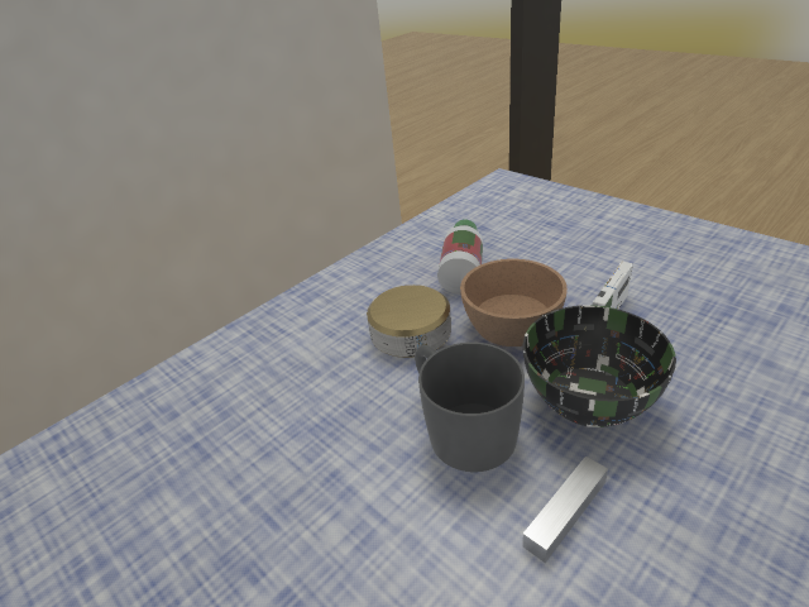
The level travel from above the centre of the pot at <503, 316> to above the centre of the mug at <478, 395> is 15.7 centimeters.
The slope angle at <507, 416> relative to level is 88°.
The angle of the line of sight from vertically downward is 54°.
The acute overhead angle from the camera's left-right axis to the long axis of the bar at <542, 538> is 46°.
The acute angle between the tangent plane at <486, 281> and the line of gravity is 14°.
